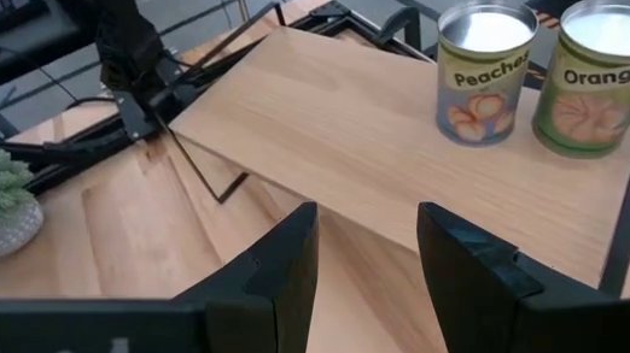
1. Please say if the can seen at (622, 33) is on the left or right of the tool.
right
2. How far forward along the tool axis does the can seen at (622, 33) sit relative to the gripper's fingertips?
6.3 inches
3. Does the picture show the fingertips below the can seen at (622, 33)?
yes
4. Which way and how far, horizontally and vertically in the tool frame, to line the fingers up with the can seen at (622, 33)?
right: 6.7 inches and up: 1.5 inches
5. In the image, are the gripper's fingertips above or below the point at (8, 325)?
above
